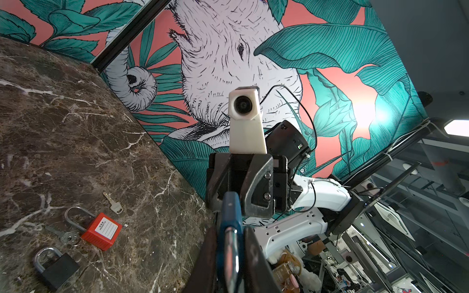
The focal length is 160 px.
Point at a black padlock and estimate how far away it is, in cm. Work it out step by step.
Pixel: (56, 275)
Endpoints: (38, 251), (67, 280)
Span in pixels = √((67 - 38)² + (280 - 251)²) = 41 px
Actual span ≈ 5.1 cm
Distance from the camera = focal length × actual span / span in pixels = 160 × 5.1 / 41 = 19.9 cm
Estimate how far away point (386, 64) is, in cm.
64.2
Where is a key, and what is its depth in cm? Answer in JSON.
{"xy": [116, 208], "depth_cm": 34.2}
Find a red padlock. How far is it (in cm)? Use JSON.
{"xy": [103, 231], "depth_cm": 27.7}
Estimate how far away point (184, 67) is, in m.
0.67
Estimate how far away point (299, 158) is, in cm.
27.1
